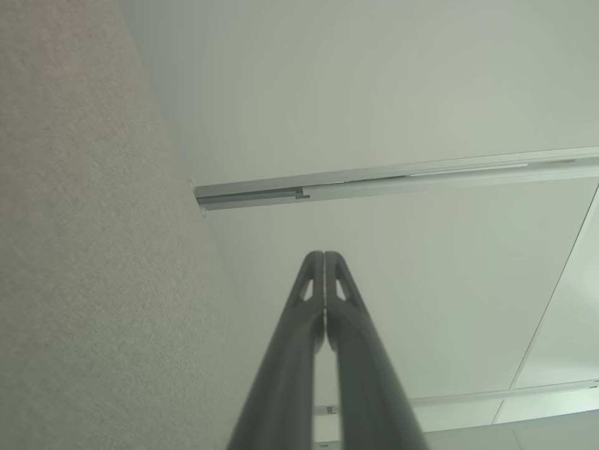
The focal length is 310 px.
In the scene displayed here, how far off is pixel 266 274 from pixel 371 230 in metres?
0.286

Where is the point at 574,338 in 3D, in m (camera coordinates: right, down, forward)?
(0.854, 0.356, 0.866)

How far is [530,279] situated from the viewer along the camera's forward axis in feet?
2.446

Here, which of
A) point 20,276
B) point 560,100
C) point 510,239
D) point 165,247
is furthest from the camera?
point 510,239

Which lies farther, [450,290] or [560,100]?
[450,290]

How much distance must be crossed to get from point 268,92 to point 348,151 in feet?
0.614

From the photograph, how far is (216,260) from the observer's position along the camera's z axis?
449mm

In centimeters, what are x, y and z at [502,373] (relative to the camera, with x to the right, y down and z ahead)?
(68.1, 50.2, 97.5)

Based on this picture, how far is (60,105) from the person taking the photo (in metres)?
0.203

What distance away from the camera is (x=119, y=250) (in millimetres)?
242

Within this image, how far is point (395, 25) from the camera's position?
0.487m

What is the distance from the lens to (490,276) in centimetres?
74.4

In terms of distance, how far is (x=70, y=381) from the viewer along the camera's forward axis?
187 millimetres

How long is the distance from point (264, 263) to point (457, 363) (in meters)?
0.713

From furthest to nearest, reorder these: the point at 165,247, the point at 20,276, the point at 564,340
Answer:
the point at 564,340 → the point at 165,247 → the point at 20,276

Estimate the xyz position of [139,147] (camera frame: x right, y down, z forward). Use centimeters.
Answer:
(-14.5, -7.0, 28.8)

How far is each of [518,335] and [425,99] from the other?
78.9 centimetres

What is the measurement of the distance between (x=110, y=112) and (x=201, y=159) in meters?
0.392

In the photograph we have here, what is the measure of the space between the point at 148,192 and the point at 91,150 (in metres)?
0.073

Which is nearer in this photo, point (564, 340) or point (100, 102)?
point (100, 102)

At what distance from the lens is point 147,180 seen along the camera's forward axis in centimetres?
29.5

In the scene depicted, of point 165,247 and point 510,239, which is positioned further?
point 510,239

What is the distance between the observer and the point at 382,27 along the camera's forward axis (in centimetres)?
49.1
